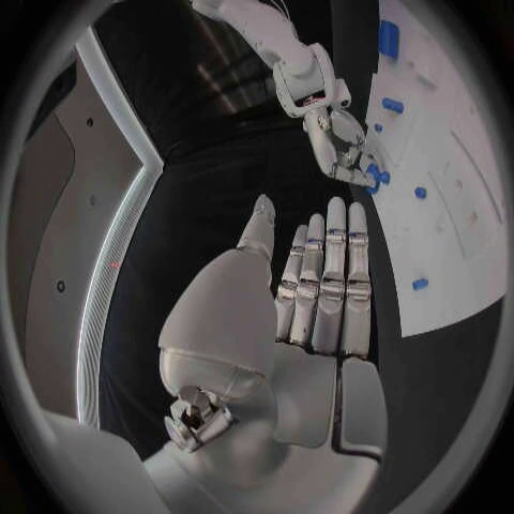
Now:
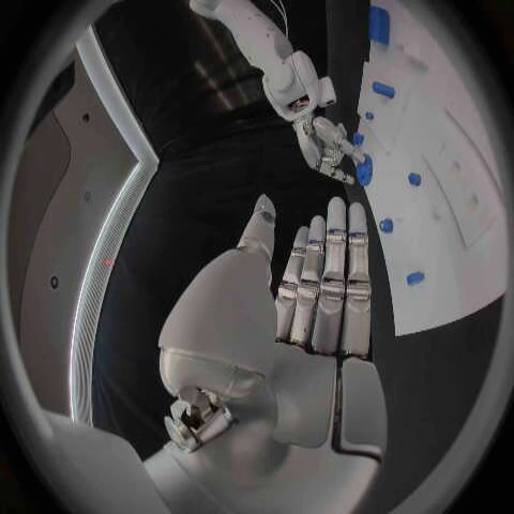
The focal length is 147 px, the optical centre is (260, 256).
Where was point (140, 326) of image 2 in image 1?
[147, 328]
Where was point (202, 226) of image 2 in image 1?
[209, 229]
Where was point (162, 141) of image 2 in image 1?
[166, 144]
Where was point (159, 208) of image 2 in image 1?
[164, 211]
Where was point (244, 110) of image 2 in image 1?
[248, 113]
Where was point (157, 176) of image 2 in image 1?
[163, 178]
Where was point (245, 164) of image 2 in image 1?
[251, 167]
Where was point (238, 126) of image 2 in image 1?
[242, 129]
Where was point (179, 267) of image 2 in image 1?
[186, 270]
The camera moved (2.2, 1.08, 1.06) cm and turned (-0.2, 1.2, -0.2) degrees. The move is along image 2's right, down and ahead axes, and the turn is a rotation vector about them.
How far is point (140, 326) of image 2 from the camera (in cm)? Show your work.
Same point in image 1: (147, 328)
Lens distortion: too large to triangulate
Depth by eye ≈ 66.9 cm
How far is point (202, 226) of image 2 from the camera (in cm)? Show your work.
Same point in image 1: (209, 229)
Lens distortion: small
Corrected for the turn = (209, 229) rotated by (0.2, -1.2, 0.2) degrees = (206, 228)
Shift in x = 206 − 202 = 4 px, too small to triangulate
Depth by eye ≈ 87.8 cm
